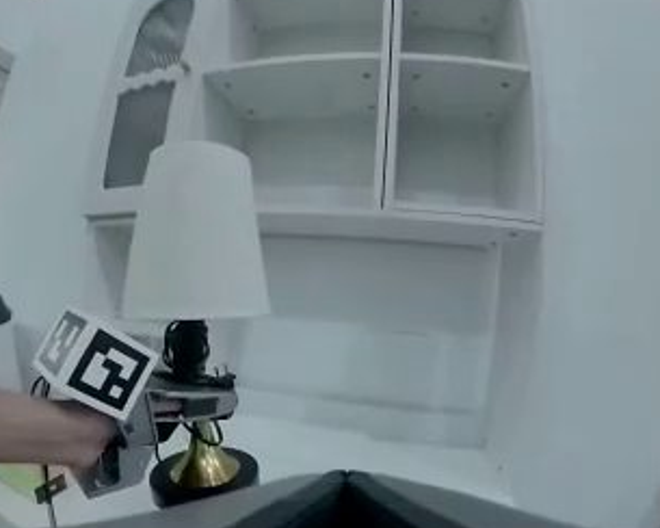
Operator: How far does the lamp @ [193, 269] lie from the point of view of this shot? Measure in inches.
Robot: about 11.2in
Operator: I need to know if the point at [360, 174] is closer than 20in to the camera. Return a boolean.
Robot: false
Operator: What's the camera depth reading for the point at [310, 252]? Measure in inches.
Robot: about 33.8in
Operator: Checking: how far is the point at [425, 306] from my camera right now? Measure in inches.
Robot: about 31.0in
Operator: How far back from the lens is the point at [286, 150]? Measure in inches.
Robot: about 34.8in
